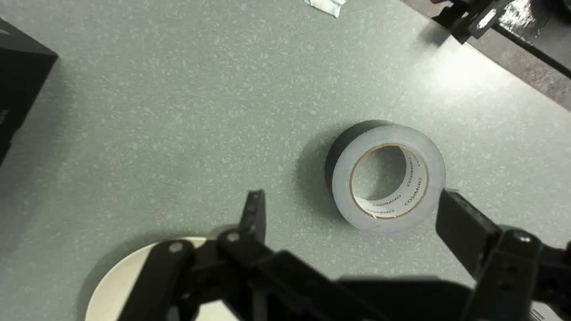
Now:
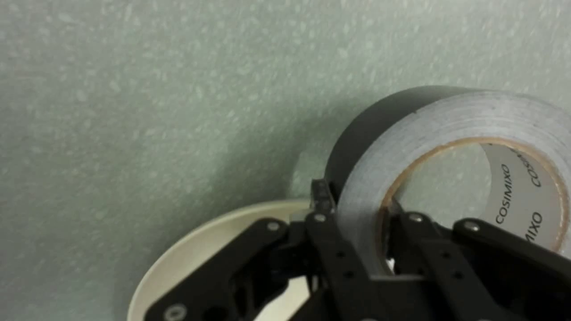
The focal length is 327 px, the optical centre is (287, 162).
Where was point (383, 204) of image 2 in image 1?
on the gripper
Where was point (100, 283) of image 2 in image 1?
[87, 261]
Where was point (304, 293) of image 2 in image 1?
[217, 313]
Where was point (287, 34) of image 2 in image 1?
[254, 150]
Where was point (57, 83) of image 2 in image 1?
[126, 136]
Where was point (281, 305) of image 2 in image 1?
[199, 317]
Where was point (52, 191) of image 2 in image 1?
[91, 192]
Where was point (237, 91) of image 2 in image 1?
[218, 169]
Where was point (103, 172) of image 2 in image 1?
[126, 190]
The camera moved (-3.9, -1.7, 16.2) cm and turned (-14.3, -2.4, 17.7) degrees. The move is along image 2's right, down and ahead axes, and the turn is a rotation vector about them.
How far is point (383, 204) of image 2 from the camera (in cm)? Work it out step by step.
In image 1: it moves with the camera, so can't triangulate
Estimated depth ≈ 13.9 cm
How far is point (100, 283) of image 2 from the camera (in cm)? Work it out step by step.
In image 1: (87, 261)
Lens distortion: small
Corrected for the turn = (87, 261) rotated by (14.3, 2.4, -17.7) degrees = (141, 225)
Parallax in y = 225 - 283 = -58 px
Pixels from centre = 225 - 162 = 63 px
Depth = (focal length · move down - pixels from centre · move ahead) / parallax = (327 · (-1.7) - 63 · 16.2) / (-58) = (-555.9 - 1020.6) / (-58) = -1576.5 / (-58) = 27.2 cm
